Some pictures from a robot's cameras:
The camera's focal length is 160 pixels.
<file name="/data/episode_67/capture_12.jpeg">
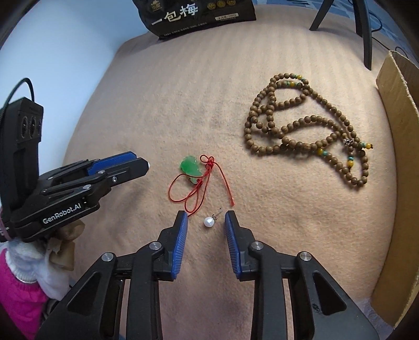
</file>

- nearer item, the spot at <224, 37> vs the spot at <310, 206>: spot at <310, 206>
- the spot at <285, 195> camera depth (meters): 0.118
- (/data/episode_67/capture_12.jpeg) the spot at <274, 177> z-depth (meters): 0.125
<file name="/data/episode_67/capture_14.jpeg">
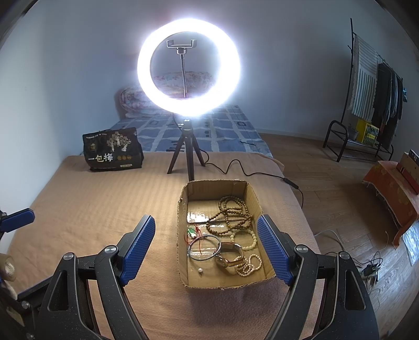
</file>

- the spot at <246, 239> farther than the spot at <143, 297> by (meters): 0.115
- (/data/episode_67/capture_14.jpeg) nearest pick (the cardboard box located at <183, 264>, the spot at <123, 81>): cardboard box located at <183, 264>
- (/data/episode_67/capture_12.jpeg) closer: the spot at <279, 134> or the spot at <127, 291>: spot at <279, 134>
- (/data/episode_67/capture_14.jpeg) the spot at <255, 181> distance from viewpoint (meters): 0.516
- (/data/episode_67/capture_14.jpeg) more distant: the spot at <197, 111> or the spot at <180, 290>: spot at <197, 111>
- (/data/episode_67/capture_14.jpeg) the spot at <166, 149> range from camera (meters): 0.705
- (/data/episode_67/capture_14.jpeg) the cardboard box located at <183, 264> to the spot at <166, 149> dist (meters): 0.543
